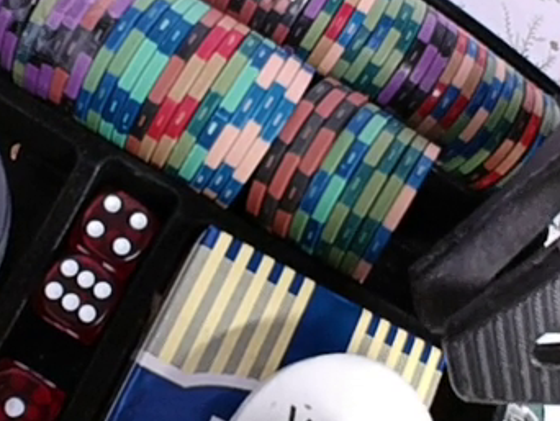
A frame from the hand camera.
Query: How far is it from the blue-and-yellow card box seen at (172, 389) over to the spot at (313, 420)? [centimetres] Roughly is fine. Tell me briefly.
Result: Around 3 cm, point to point.
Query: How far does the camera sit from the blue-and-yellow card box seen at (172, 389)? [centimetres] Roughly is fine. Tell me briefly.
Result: 10 cm or so.
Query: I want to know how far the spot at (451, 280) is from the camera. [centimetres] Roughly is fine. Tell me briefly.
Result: Its depth is about 11 cm.
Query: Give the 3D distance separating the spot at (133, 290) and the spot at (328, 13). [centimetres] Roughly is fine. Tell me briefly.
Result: Somewhere around 8 cm.
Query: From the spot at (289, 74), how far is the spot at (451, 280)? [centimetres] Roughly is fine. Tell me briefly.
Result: My estimate is 6 cm.
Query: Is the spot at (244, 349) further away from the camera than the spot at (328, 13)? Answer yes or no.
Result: No.
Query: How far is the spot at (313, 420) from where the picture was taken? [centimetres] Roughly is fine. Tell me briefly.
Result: The spot at (313, 420) sits about 10 cm away.
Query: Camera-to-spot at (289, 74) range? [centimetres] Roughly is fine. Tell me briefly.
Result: Approximately 12 cm.
